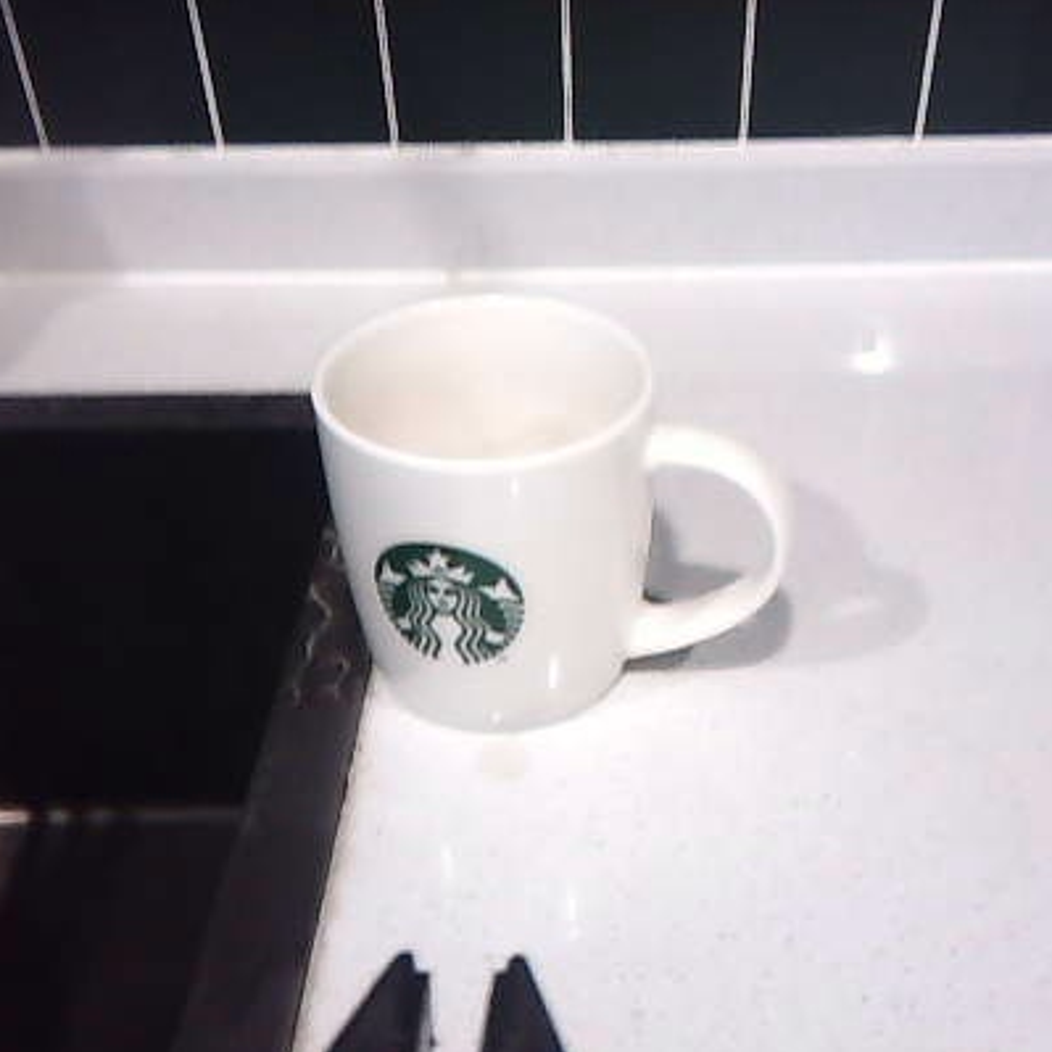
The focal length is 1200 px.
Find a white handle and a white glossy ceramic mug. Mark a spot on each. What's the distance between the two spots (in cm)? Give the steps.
White handle: at (668, 626), depth ~ 33.3 cm
White glossy ceramic mug: at (528, 639), depth ~ 30.5 cm
Offset in the image plane ~ 3.8 cm
Depth offset = 33.3 - 30.5 = 2.8 cm
Distance = sqrt(offset in the image plane**2 + depth offset**2) = sqrt(3.8**2 + 2.8**2) = 4.7 cm
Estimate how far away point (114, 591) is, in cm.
48.7
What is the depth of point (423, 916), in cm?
28.3
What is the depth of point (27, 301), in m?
0.539
